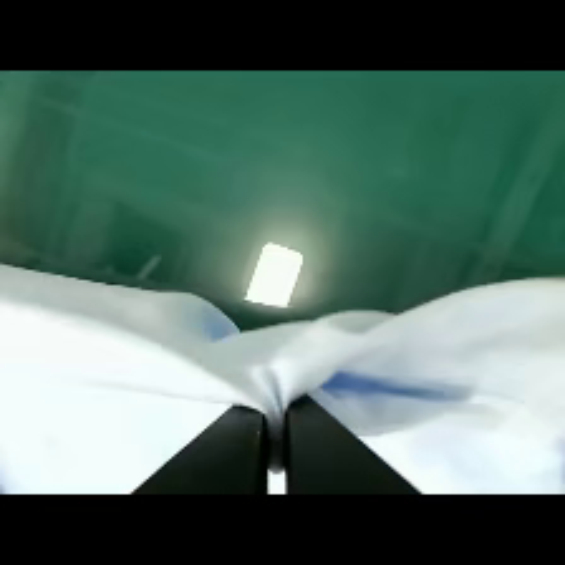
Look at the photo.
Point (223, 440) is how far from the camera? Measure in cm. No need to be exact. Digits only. 13
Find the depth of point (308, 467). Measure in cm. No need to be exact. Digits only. 12
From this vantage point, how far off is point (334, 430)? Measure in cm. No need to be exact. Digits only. 13
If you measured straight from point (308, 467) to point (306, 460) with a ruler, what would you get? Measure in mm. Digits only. 4
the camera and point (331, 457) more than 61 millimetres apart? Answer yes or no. Yes.
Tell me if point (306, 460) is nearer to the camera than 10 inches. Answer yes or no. Yes.
